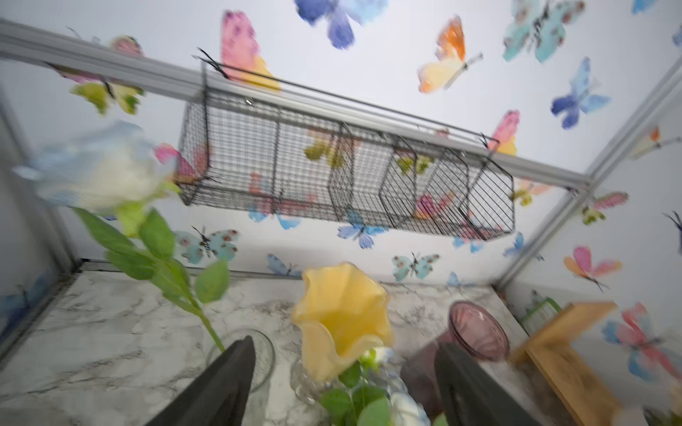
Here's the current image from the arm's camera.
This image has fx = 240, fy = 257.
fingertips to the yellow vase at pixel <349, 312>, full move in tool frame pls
right: 0.8 centimeters; down: 21.0 centimeters; forward: 21.2 centimeters
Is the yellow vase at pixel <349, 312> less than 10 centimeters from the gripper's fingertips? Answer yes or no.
no
